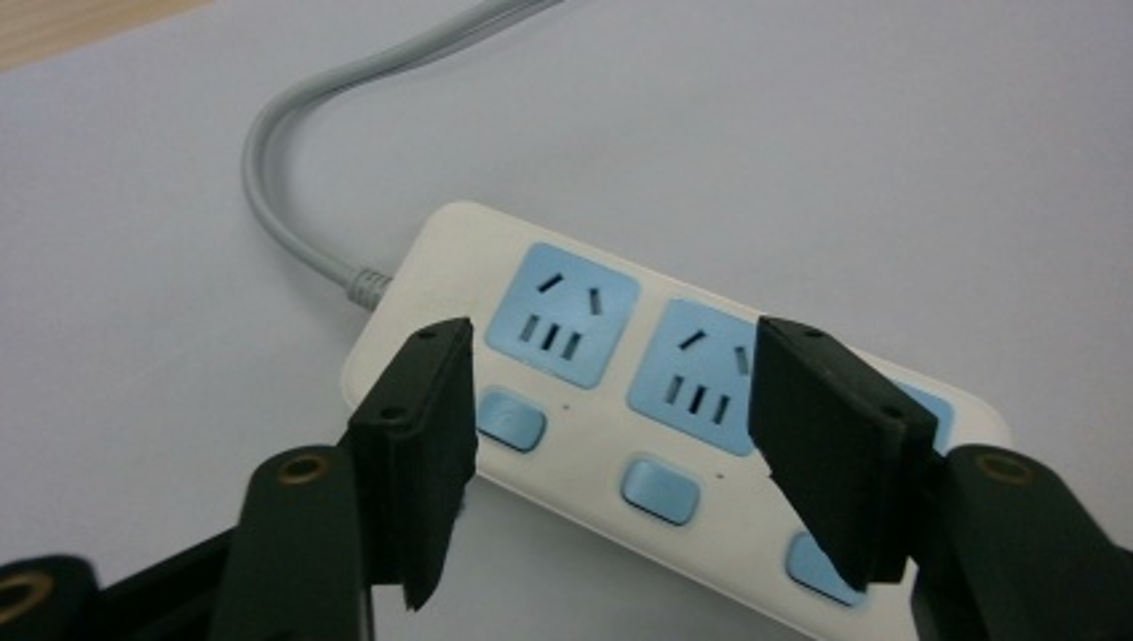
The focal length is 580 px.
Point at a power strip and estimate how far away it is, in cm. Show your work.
Position in the image: (610, 348)
Edges: (612, 537), (728, 299)
Apparent size = √((728 − 612)² + (537 − 299)²) = 265 px
True size ≈ 6.9 cm
Distance from the camera = focal length × true size ÷ apparent size = 580 × 6.9 ÷ 265 = 15.1 cm
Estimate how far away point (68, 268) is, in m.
0.22
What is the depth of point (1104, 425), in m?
0.18
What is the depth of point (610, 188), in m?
0.22
